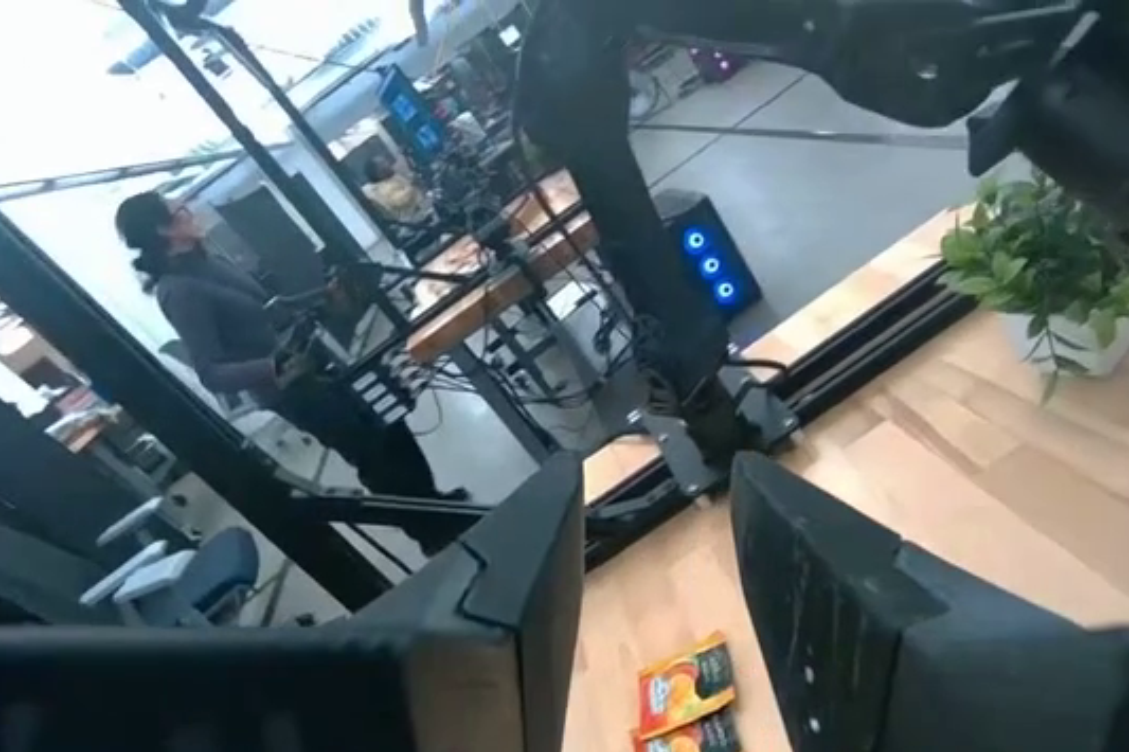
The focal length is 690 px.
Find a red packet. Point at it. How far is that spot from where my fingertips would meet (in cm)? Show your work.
Where the fingertips would meet: at (664, 495), depth ≈ 10.9 cm
Red packet: at (687, 689), depth ≈ 49.3 cm
Ahead = object depth - fingertip depth = 49.3 - 10.9 = 38.4 cm
Right of the fingertips ≈ 5.4 cm
Down from the fingertips ≈ 20.6 cm
Total distance = sqrt(ahead^2 + right^2 + down^2) = sqrt(38.4^2 + 5.4^2 + 20.6^2) = 43.9 cm
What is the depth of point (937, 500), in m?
0.502
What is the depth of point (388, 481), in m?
2.320
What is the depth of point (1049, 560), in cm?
41.9
